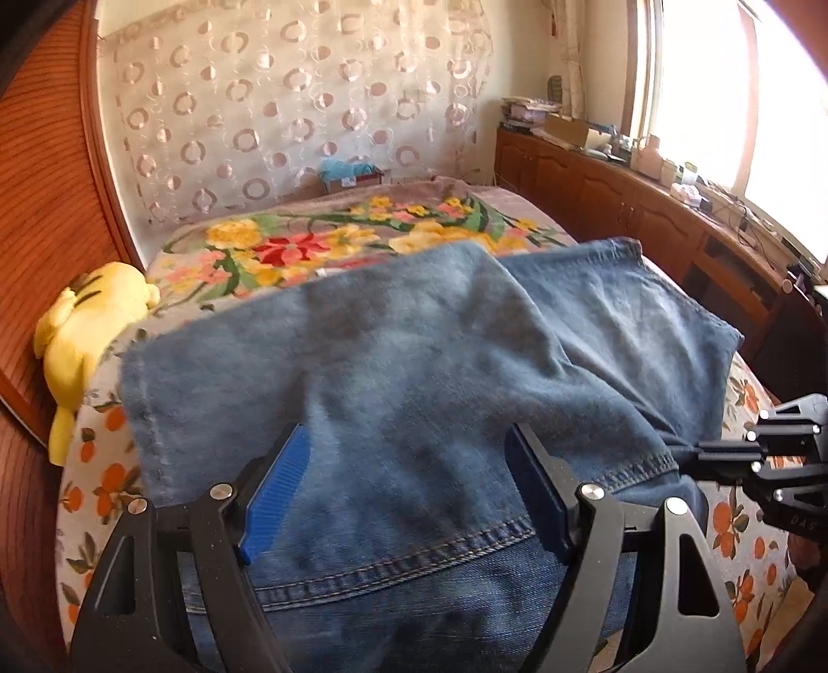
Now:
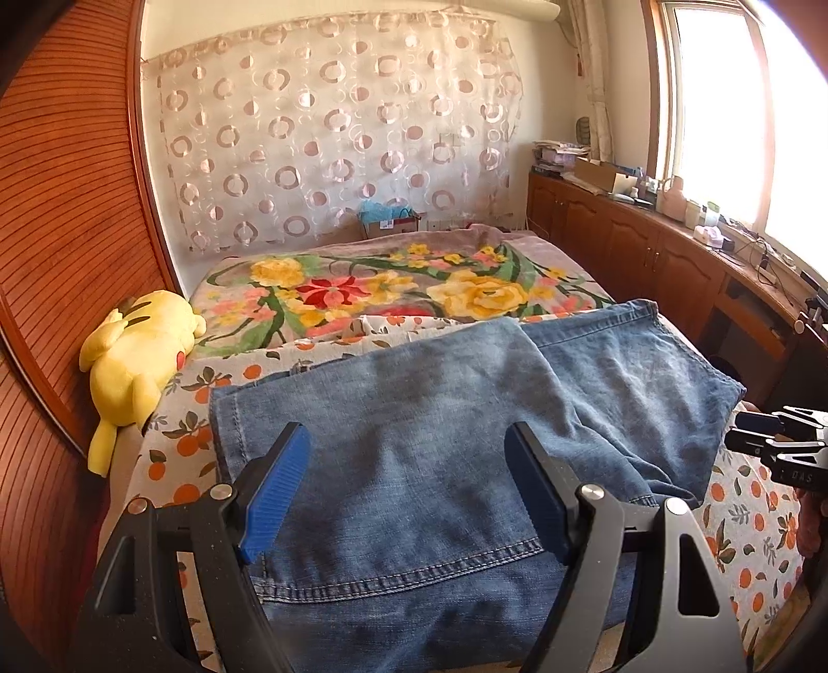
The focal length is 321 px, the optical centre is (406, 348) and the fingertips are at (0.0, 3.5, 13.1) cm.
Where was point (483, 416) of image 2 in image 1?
[443, 355]
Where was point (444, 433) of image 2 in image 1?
[392, 379]
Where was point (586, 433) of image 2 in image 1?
[578, 374]
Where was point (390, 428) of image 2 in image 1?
[320, 375]
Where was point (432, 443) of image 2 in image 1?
[376, 393]
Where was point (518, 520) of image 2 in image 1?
[497, 492]
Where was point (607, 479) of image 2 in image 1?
[611, 432]
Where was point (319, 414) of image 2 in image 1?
[234, 361]
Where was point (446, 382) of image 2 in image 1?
[392, 313]
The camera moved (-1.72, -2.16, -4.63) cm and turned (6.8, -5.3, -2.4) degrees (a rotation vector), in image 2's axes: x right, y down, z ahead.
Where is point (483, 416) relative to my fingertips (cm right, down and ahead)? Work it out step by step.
In image 1: (443, 355)
Lens distortion: too large to triangulate
Depth ≈ 19.7 cm
Right of the camera ≈ 4.9 cm
Down from the camera ≈ 4.4 cm
Offset = (right, down, depth) − fingertips = (4.9, 4.4, 19.7) − (0.0, 3.5, 13.1) = (4.9, 0.9, 6.6) cm
Between the fingers? no
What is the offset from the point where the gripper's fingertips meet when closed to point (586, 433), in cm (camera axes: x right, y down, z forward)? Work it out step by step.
In image 1: (578, 374)
Lens distortion: too large to triangulate
Depth ≈ 19.1 cm
Right of the camera ≈ 12.4 cm
Down from the camera ≈ 5.9 cm
Offset = (right, down, depth) − fingertips = (12.4, 5.9, 19.1) − (0.0, 3.5, 13.1) = (12.4, 2.4, 6.0) cm
Between the fingers? no
